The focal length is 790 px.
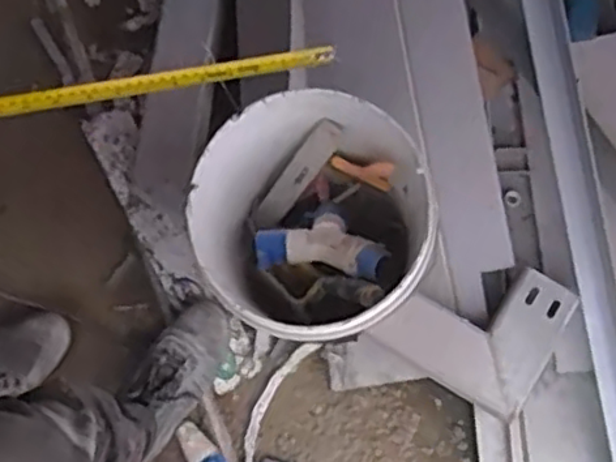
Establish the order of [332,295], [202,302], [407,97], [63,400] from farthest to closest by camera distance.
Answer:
[407,97] > [202,302] > [332,295] > [63,400]

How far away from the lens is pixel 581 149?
4.505 feet

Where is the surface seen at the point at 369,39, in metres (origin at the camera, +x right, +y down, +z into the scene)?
(0.119, -0.366, 1.506)

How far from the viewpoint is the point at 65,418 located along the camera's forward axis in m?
0.786

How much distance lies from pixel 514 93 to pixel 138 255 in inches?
29.25

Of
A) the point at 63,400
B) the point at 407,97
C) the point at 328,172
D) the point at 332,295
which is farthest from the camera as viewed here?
the point at 407,97

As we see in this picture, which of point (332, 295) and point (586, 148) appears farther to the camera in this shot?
point (586, 148)

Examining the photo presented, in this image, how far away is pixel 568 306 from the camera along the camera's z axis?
4.123 feet

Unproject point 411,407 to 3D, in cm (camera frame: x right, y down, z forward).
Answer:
(18.1, 30.8, 136.7)

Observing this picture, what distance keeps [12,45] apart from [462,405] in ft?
3.491

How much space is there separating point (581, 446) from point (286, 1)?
92.3cm

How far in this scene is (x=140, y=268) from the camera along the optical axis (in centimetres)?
141.0

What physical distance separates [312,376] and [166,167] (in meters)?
0.450

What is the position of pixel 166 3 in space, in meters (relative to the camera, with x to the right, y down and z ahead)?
(-0.273, -0.439, 1.528)

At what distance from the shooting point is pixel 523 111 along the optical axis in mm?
1433

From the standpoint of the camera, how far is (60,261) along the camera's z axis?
141.5cm

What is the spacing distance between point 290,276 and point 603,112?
2.058ft

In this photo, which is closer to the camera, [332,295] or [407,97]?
[332,295]

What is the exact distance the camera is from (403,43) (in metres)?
1.472

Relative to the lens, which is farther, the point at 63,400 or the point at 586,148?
the point at 586,148

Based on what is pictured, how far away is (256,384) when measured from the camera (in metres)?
1.379

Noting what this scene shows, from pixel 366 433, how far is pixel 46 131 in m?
0.795

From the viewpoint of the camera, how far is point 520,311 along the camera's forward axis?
1.260m
